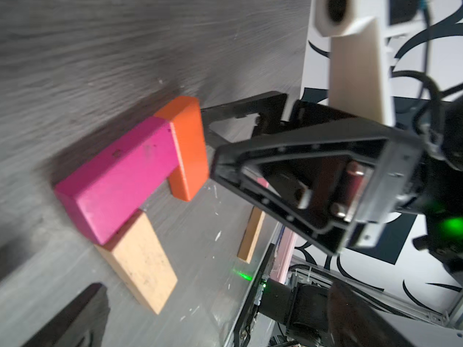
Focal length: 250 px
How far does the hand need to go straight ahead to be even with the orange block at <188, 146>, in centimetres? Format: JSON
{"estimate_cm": 7.4}
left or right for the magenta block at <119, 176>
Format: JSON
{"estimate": "left"}
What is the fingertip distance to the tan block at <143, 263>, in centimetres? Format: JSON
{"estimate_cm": 5.5}
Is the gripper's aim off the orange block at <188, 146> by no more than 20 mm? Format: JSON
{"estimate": false}
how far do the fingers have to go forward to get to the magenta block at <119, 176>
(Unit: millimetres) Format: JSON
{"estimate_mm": 29}
